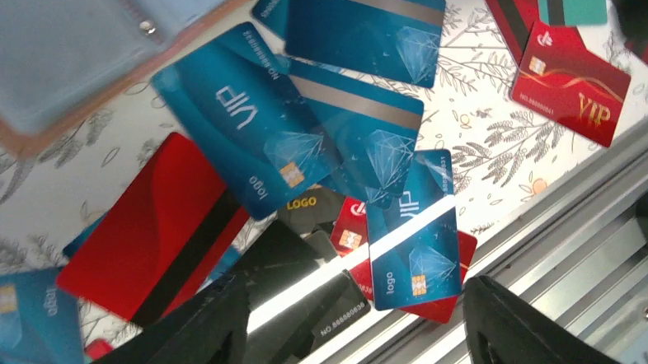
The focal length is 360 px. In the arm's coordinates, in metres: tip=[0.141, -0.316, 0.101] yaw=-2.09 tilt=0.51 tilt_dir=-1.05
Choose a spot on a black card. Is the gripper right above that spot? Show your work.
Black card: pixel (305, 249)
Where the gripper would land: (308, 232)
Gap right in the image ~ -0.001 m
Gap up in the image ~ -0.008 m
Image right, in the arm's axes = (cos(yaw), sin(yaw)) = (cos(-2.09), sin(-2.09)) = (-0.496, -0.868)
Image up, in the arm's axes = (-sin(yaw), cos(yaw)) = (0.868, -0.496)
Move = gap right * image right + gap up * image up = -0.001 * (-0.496, -0.868) + (-0.008) * (0.868, -0.496) = (-0.006, 0.005) m
New position = tip + move = (0.141, -0.316) + (-0.006, 0.005) = (0.135, -0.311) m
Length of the move = sqrt((-0.006)**2 + 0.005**2) = 0.008 m
Lined up (within 0.02 m)? 0.008 < 0.02, so yes
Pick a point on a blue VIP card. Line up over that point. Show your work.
Blue VIP card: pixel (239, 125)
Where the gripper would land: (308, 232)
Gap right in the image ~ -0.033 m
Gap up in the image ~ 0.055 m
Image right, in the arm's axes = (cos(yaw), sin(yaw)) = (cos(-2.09), sin(-2.09)) = (-0.496, -0.868)
Image up, in the arm's axes = (-sin(yaw), cos(yaw)) = (0.868, -0.496)
Move = gap right * image right + gap up * image up = -0.033 * (-0.496, -0.868) + 0.055 * (0.868, -0.496) = (0.064, 0.001) m
New position = tip + move = (0.141, -0.316) + (0.064, 0.001) = (0.205, -0.315) m
Length of the move = sqrt(0.064**2 + 0.001**2) = 0.064 m
Already lined up (within 0.02 m)? 0.064 >= 0.02, so no
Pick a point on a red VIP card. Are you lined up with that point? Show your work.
Red VIP card: pixel (569, 92)
Where the gripper would land: (308, 232)
Gap right in the image ~ 0.168 m
Gap up in the image ~ 0.080 m
Image right, in the arm's axes = (cos(yaw), sin(yaw)) = (cos(-2.09), sin(-2.09)) = (-0.496, -0.868)
Image up, in the arm's axes = (-sin(yaw), cos(yaw)) = (0.868, -0.496)
Move = gap right * image right + gap up * image up = 0.168 * (-0.496, -0.868) + 0.080 * (0.868, -0.496) = (-0.014, -0.186) m
New position = tip + move = (0.141, -0.316) + (-0.014, -0.186) = (0.127, -0.502) m
Length of the move = sqrt((-0.014)**2 + (-0.186)**2) = 0.187 m
Lined up (within 0.02 m)? 0.187 >= 0.02, so no
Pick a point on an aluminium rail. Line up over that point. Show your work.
Aluminium rail: pixel (577, 216)
Where the gripper would land: (308, 232)
Gap right in the image ~ 0.177 m
Gap up in the image ~ 0.000 m
Image right, in the arm's axes = (cos(yaw), sin(yaw)) = (cos(-2.09), sin(-2.09)) = (-0.496, -0.868)
Image up, in the arm's axes = (-sin(yaw), cos(yaw)) = (0.868, -0.496)
Move = gap right * image right + gap up * image up = 0.177 * (-0.496, -0.868) + 0.000 * (0.868, -0.496) = (-0.088, -0.154) m
New position = tip + move = (0.141, -0.316) + (-0.088, -0.154) = (0.053, -0.470) m
Length of the move = sqrt((-0.088)**2 + (-0.154)**2) = 0.177 m
Already lined up (within 0.02 m)? 0.177 >= 0.02, so no
